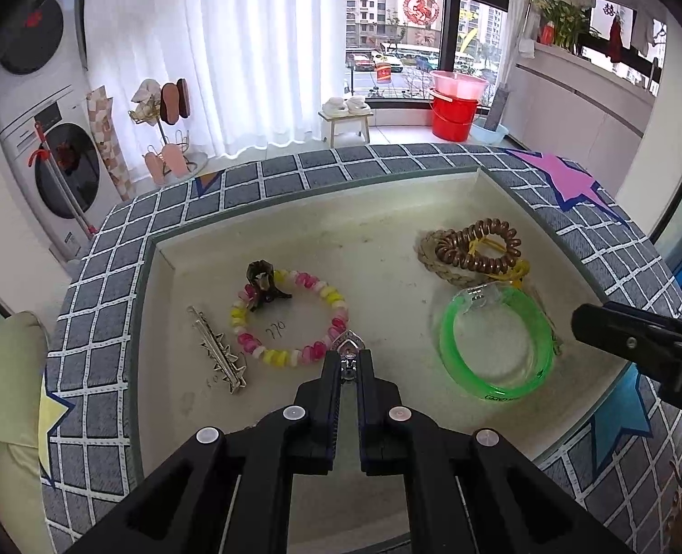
<question>Need to know if the spot at pixel (137, 174) is further from the camera than the spot at pixel (561, 447).</question>
<answer>Yes</answer>
<question>Estimate the camera's range to the spot at pixel (524, 99). Tell me briefly.</question>
<answer>The depth is 1300 mm.</answer>
<question>Tell me how far into the scene the spot at pixel (315, 375) sits, measured from the camera. Tell me briefly.</question>
<answer>Close to 142 mm.</answer>
<question>Would you say the spot at pixel (120, 298) lies more than 100 mm from where the camera is?</question>
<answer>Yes</answer>
<question>Can you tell me which is farther away, the spot at pixel (559, 361) or the spot at pixel (465, 229)? Tell me briefly.</question>
<answer>The spot at pixel (465, 229) is deeper.</answer>
<question>Find the real distance, not the image one, between the spot at pixel (465, 229) and the spot at pixel (315, 375). Tell me briefly.</question>
<answer>About 142 mm, straight-line.</answer>
